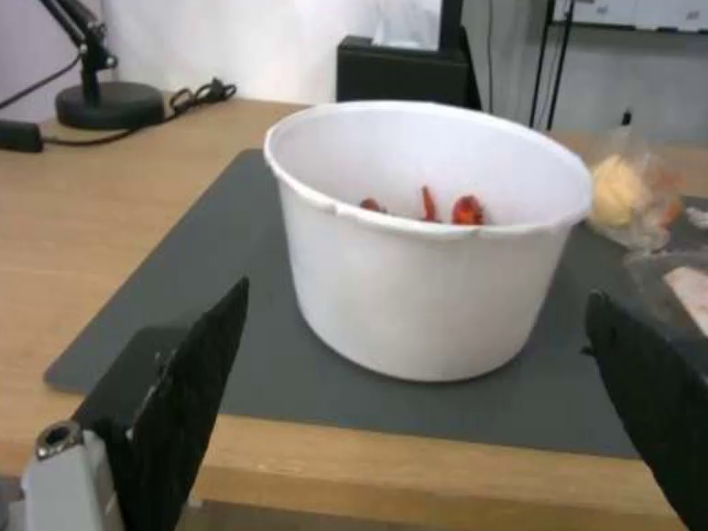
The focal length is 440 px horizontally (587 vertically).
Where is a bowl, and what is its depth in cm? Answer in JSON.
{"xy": [416, 299], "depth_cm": 24.2}
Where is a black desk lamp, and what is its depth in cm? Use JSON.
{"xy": [117, 103], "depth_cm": 62.1}
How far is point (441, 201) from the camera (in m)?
0.415
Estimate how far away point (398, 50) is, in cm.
68.1
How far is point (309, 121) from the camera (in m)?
0.364
